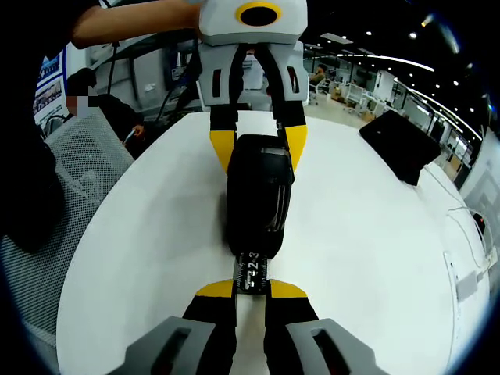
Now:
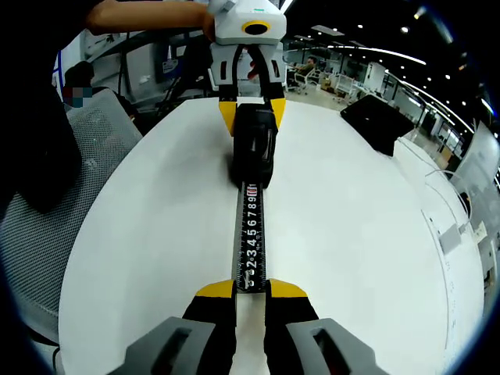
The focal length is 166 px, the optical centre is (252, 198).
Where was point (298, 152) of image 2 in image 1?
[316, 193]
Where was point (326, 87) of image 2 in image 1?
[336, 96]
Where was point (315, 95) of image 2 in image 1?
[325, 105]
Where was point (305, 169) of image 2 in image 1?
[325, 220]
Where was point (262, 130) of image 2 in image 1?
[271, 185]
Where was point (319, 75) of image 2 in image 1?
[330, 84]
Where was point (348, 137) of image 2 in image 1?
[370, 165]
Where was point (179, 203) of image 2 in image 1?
[164, 269]
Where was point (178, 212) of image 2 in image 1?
[163, 283]
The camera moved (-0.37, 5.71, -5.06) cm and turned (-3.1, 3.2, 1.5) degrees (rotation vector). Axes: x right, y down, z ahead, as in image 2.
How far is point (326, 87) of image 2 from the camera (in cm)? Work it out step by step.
In image 1: (336, 96)
Lens distortion: too large to triangulate
Depth ≈ 370.8 cm
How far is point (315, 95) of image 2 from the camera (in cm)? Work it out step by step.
In image 1: (325, 105)
Lens distortion: too large to triangulate
Depth ≈ 324.0 cm
